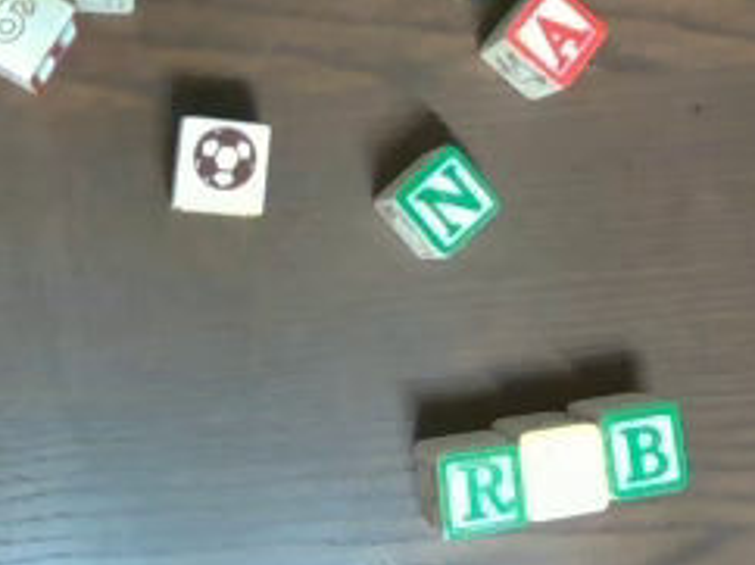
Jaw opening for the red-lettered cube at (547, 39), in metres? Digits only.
0.034

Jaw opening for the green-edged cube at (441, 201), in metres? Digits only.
0.034

